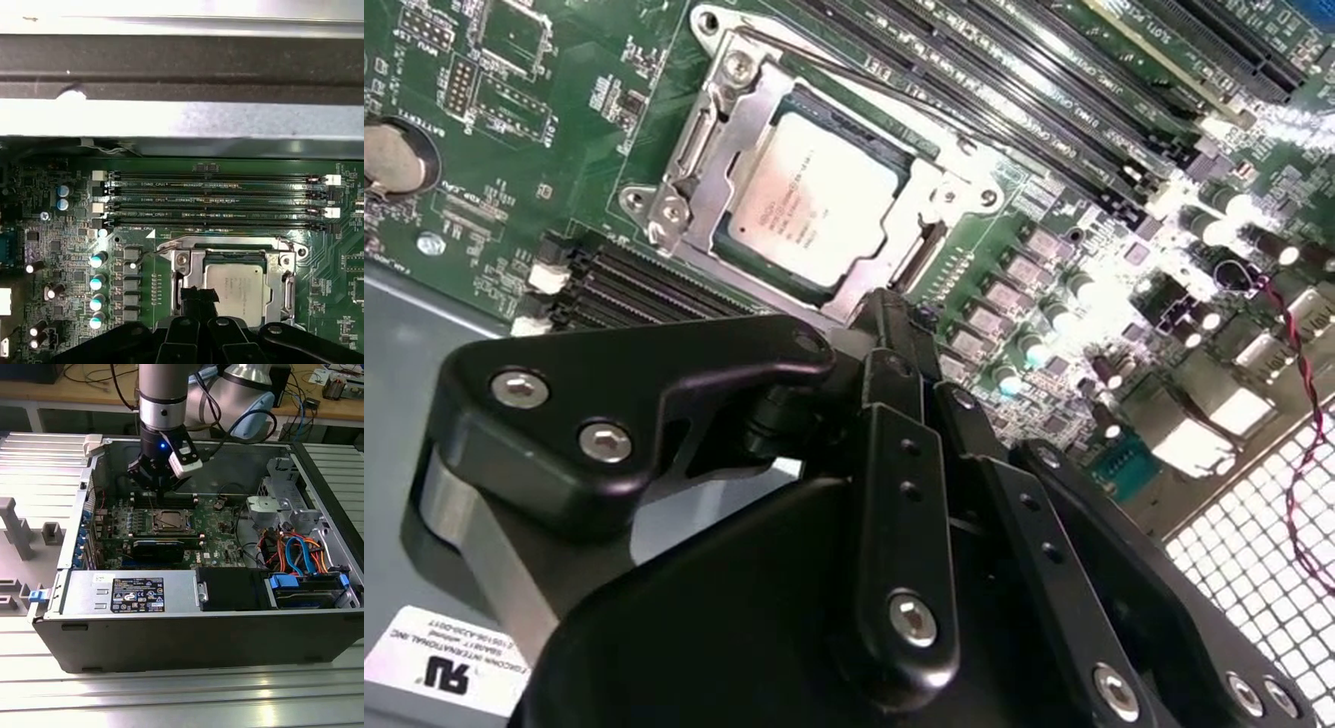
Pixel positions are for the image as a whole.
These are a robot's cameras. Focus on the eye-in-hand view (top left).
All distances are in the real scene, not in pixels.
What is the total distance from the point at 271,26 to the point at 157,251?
0.182 metres

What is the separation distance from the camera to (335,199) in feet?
0.616

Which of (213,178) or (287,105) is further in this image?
(213,178)

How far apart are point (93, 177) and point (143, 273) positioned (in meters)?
0.074

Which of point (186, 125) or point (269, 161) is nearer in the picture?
point (186, 125)

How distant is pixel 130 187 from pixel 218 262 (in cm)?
7.8

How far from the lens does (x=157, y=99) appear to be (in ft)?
0.183

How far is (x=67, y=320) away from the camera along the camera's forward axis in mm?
205

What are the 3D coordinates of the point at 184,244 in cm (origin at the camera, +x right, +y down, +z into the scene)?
(0.2, 4.2, 20.3)

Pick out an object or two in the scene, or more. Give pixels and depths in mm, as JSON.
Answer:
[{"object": "cpu cover", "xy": [191, 262], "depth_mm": 198}, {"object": "thin metal lever rod", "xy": [157, 252], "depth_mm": 204}]

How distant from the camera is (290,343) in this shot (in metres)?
0.099

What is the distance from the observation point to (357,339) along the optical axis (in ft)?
0.672

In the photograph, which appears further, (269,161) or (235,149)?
(269,161)

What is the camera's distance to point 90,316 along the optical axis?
0.205 meters

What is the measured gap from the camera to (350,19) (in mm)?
216

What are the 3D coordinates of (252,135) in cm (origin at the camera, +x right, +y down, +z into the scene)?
(1.3, -0.9, 5.6)

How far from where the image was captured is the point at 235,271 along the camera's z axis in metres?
0.197

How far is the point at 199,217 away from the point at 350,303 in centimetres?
12.0
